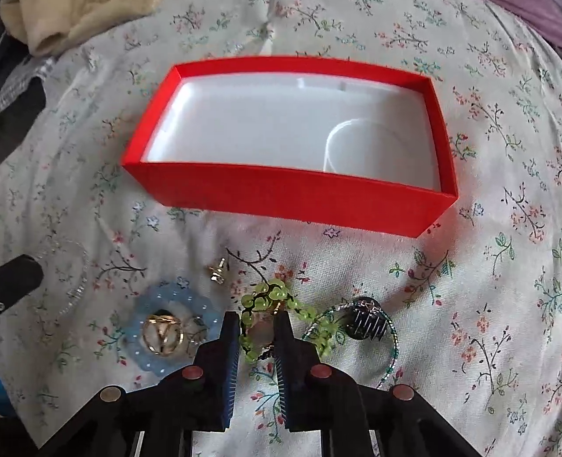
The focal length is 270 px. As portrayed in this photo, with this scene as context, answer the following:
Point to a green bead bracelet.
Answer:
(271, 294)

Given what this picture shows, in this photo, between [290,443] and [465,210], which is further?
[465,210]

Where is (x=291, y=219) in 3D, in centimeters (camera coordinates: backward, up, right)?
(-18.1, 0.6, 0.7)

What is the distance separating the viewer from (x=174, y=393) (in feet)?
0.213

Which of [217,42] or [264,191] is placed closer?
[264,191]

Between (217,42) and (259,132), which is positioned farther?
(217,42)

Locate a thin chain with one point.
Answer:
[395, 350]

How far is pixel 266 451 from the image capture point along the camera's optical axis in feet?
0.431

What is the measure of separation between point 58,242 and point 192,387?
0.790ft

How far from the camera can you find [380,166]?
0.153m

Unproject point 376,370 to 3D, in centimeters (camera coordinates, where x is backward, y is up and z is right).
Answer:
(-14.6, -8.7, 6.2)

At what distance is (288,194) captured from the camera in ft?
0.495

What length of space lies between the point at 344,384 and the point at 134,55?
45.5 cm

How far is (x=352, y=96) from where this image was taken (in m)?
0.171

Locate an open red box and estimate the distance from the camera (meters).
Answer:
(292, 200), 0.157 meters

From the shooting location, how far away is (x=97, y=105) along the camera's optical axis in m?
0.274

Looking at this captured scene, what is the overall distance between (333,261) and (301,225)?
32 mm

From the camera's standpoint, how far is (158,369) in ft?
0.523

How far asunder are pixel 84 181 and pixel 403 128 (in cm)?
28.4

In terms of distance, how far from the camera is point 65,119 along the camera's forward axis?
30.4cm
